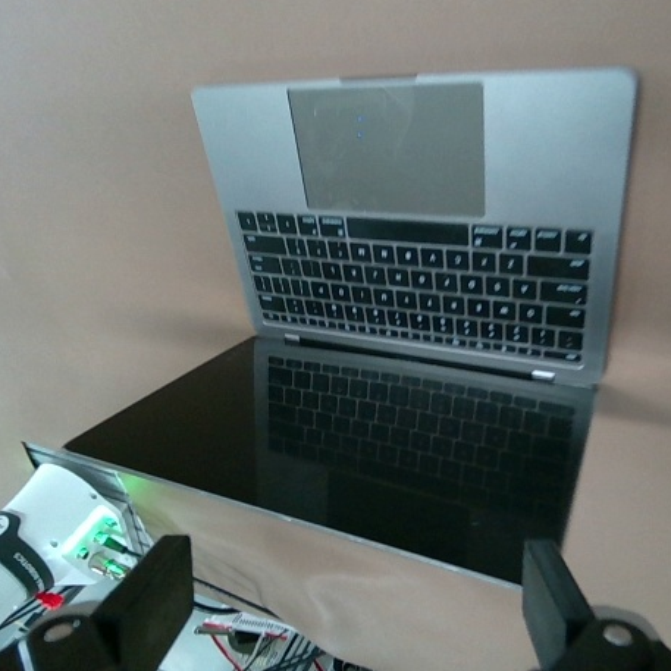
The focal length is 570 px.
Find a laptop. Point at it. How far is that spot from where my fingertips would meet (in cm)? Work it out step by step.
Where the fingertips would meet: at (362, 551), depth ≈ 16.4 cm
Laptop: at (423, 223), depth ≈ 39.4 cm
Ahead = object depth − fingertip depth = 39.4 − 16.4 = 23.0 cm
Right of the fingertips ≈ 2.7 cm
Down from the fingertips ≈ -14.3 cm
Total distance = √(ahead² + right² + down²) = √(23.0² + 2.7² + (-14.3)²) = 27.2 cm
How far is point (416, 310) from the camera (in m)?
0.437
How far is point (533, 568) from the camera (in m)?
0.135
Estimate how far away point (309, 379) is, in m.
0.436
